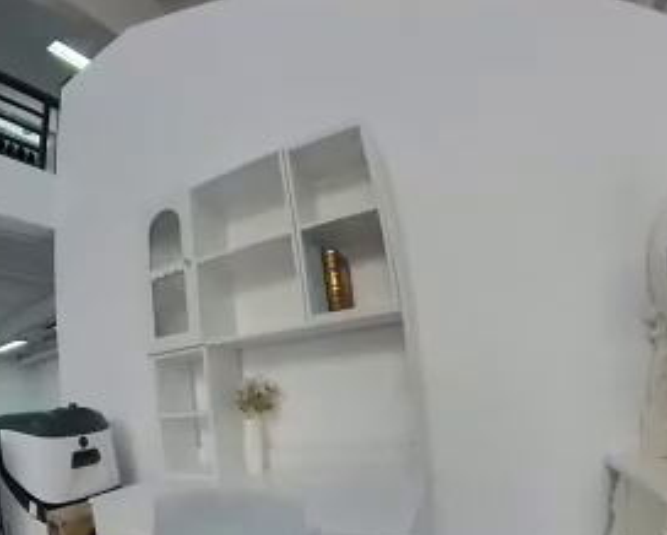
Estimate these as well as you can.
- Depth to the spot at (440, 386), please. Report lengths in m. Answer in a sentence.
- The camera sees the spot at (440, 386) at a depth of 1.228 metres.
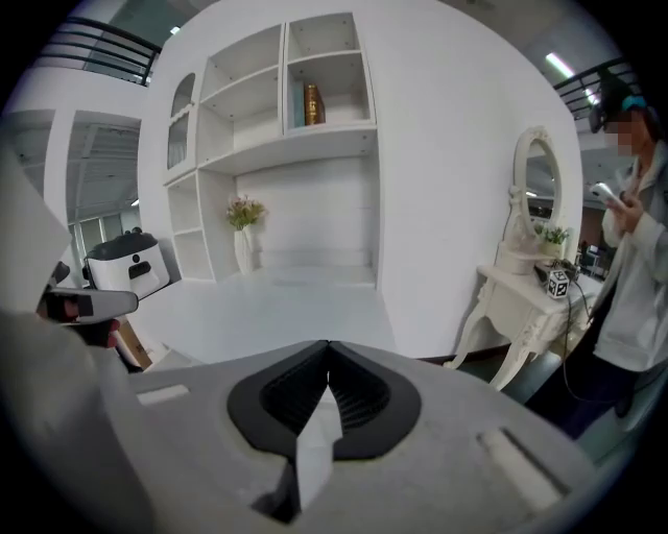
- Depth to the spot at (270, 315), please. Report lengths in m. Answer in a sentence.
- The camera sees the spot at (270, 315) at a depth of 0.415 metres.
